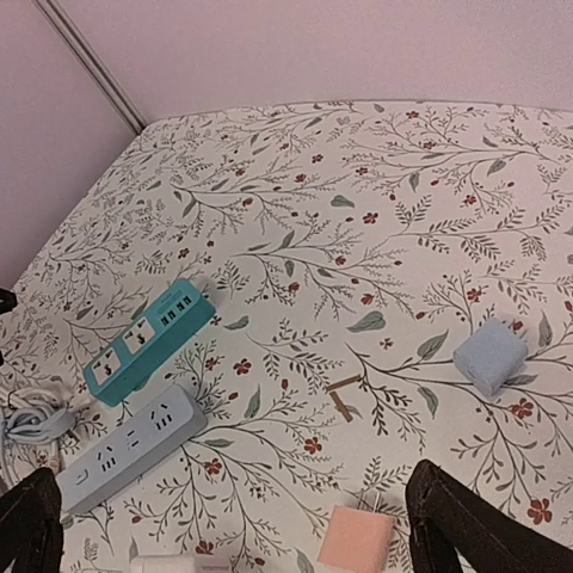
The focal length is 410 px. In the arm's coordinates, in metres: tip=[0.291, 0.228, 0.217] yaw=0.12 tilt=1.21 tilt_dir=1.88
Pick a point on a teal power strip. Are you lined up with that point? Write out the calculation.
Teal power strip: pixel (122, 369)
Spot straight below the gripper: (365, 536)
Offset right in the picture ≈ -0.213 m
Offset up in the picture ≈ 0.182 m
Picture right, in the arm's axes = (cos(yaw), sin(yaw)) = (cos(0.12), sin(0.12)) = (0.993, 0.120)
Picture up, in the arm's axes = (-sin(yaw), cos(yaw)) = (-0.120, 0.993)
Move = offset right × picture right + offset up × picture up = -0.213 × (0.993, 0.120) + 0.182 × (-0.120, 0.993) = (-0.233, 0.155) m
Target = tip + move = (0.291, 0.228) + (-0.233, 0.155) = (0.058, 0.383) m
Distance to move = √((-0.233)² + 0.155²) = 0.280 m
Lined up (within 0.02 m)? 0.280 ≥ 0.02, so no
